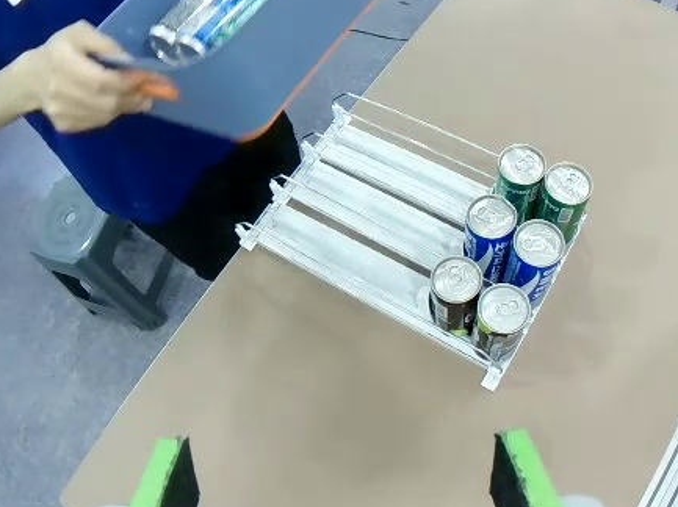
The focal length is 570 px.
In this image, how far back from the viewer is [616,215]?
2.224 feet

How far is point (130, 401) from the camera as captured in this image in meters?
0.686

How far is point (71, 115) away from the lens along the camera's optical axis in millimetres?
465

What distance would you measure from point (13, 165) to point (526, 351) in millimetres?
2329

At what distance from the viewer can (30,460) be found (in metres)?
1.572

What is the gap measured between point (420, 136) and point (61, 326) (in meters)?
1.523

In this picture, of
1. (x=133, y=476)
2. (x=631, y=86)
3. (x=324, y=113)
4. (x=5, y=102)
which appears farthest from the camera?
(x=324, y=113)

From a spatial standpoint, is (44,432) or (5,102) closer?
(5,102)

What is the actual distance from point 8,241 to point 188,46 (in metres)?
1.888

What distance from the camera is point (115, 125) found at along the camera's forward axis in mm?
690

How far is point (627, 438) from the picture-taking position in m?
0.561

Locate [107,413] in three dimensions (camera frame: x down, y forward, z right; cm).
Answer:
(49.9, 161.8, -72.8)

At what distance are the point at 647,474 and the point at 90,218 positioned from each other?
1400mm

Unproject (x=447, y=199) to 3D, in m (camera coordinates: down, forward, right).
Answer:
(-0.071, 0.724, 0.141)

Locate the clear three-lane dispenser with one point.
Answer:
(359, 202)

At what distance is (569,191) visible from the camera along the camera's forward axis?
21.64 inches

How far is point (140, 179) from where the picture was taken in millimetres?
777

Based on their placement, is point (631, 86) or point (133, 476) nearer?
point (133, 476)
